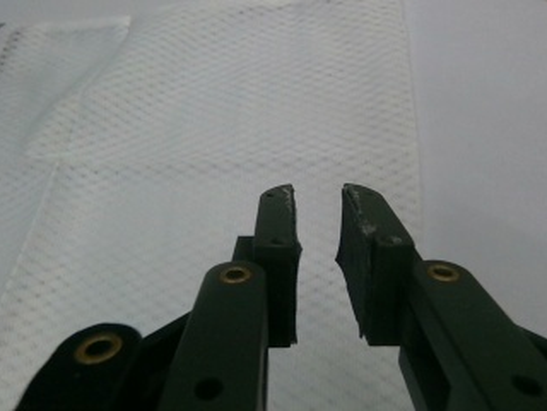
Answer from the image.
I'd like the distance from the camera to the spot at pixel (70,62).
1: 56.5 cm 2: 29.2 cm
2
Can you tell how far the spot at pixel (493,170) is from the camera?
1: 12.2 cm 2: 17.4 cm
2
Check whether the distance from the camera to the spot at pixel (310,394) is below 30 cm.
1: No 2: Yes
2
